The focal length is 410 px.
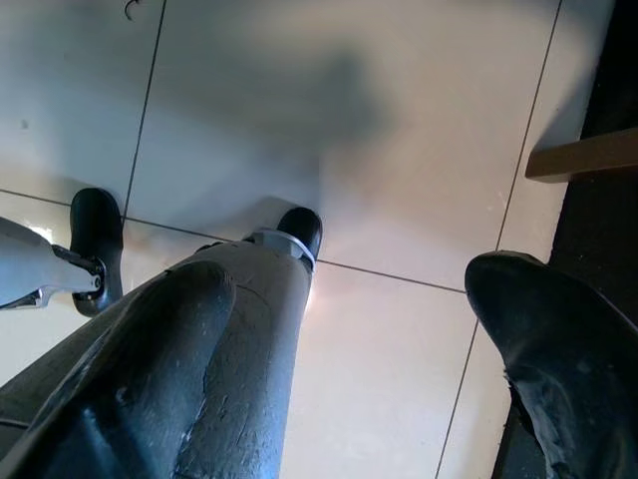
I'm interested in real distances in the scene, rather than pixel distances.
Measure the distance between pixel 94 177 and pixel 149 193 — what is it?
0.085m

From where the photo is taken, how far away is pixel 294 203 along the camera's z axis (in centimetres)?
61.2

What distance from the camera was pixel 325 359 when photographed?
63.6 centimetres

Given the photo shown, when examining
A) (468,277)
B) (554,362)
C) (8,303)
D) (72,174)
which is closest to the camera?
(554,362)

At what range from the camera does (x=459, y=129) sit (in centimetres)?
62.0

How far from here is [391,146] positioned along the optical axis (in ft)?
2.015

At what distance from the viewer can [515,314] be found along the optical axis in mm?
82

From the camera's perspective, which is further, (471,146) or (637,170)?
(471,146)

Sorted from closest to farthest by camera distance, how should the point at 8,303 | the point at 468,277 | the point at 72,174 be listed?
the point at 468,277
the point at 8,303
the point at 72,174

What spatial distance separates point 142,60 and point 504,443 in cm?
83.1

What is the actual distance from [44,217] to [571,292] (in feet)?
2.331

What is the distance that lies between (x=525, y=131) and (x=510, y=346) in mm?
636

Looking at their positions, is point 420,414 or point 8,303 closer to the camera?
point 8,303

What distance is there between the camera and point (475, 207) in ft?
2.054

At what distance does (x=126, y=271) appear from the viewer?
0.614 metres

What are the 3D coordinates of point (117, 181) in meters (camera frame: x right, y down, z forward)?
(-0.307, -0.084, 0.604)

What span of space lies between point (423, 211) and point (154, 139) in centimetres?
42.3

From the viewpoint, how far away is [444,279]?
0.627 meters

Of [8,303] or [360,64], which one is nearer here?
[8,303]

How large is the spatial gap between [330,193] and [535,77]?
36.7cm

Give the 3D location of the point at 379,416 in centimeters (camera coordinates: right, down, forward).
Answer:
(9.4, 28.8, 64.4)

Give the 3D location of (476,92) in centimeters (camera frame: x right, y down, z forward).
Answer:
(24.0, -22.2, 61.8)

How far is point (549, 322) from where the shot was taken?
72 mm
